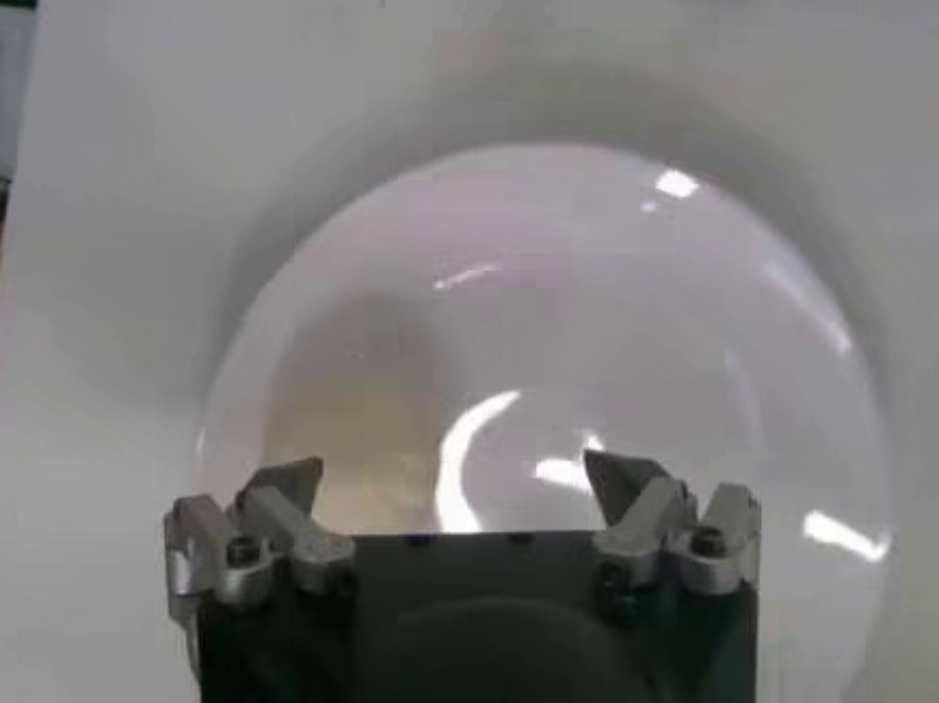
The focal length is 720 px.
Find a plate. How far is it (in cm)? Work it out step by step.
Location: (779, 275)
Edge pixels: (283, 270), (885, 494)
Apparent size = sqrt((885 - 283)^2 + (494 - 270)^2) = 642 px
Actual size ≈ 29.7 cm
Depth = focal length * actual size / apparent size = 720 * 29.7 / 642 = 33.3 cm
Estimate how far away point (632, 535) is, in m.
0.159
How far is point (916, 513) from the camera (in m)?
0.354
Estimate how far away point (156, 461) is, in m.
0.338
